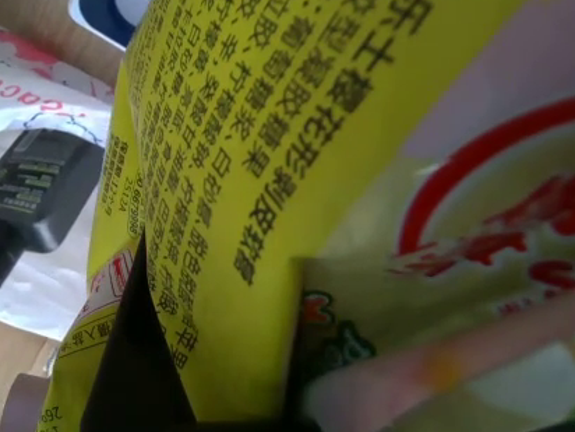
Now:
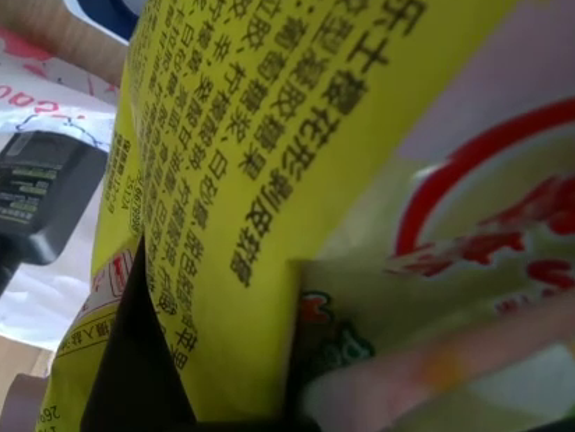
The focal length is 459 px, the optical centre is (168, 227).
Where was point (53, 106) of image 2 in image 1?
[57, 105]
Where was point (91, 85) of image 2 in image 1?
[93, 88]
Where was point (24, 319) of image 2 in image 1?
[27, 308]
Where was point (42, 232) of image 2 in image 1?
[45, 221]
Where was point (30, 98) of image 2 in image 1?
[36, 97]
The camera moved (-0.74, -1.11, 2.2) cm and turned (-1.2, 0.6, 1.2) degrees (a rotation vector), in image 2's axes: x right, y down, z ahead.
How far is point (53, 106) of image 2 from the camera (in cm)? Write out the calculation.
In image 1: (57, 105)
Lens distortion: small
Without the rotation = (57, 105) rotated by (1.2, -0.6, -1.2) degrees = (49, 97)
Disparity in y = 97 − 106 = -9 px, too small to triangulate
Depth ≈ 23.2 cm
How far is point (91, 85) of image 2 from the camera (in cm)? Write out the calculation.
In image 1: (93, 88)
Lens distortion: small
Without the rotation = (93, 88) rotated by (1.2, -0.6, -1.2) degrees = (85, 79)
Disparity in x = 85 − 91 = -6 px, too small to triangulate
Depth ≈ 26.4 cm
